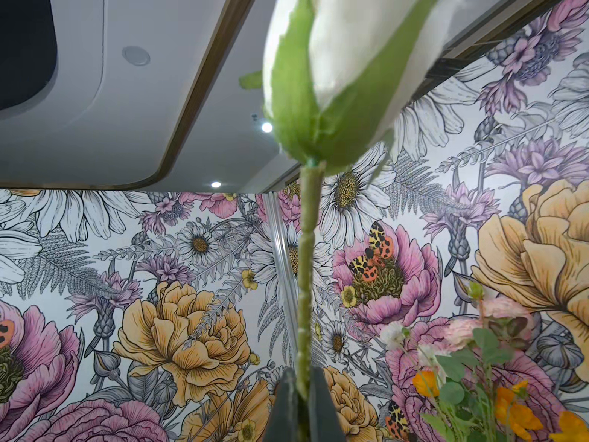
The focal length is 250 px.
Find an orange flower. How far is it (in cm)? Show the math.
Location: (514, 415)
Edge pixels: (502, 426), (524, 405)
Span in the image = sqrt((524 - 502)^2 + (426 - 405)^2) = 30 px
True span ≈ 4.9 cm
Distance from the camera = focal length * true span / span in the image = 250 * 4.9 / 30 = 40.8 cm
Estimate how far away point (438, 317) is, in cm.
54.9
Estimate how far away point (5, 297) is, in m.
0.50
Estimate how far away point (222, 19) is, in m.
1.33
